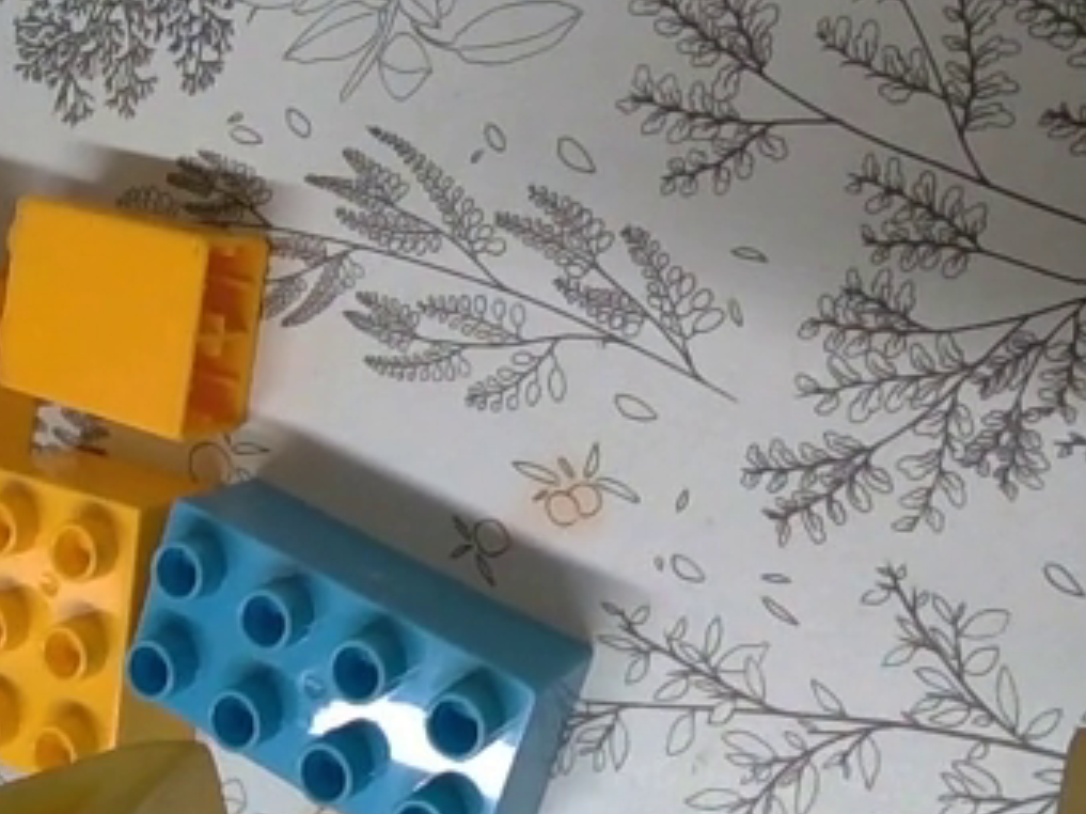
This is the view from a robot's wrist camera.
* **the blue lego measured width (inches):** 1.3
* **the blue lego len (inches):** 2.5
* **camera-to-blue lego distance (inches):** 6.8
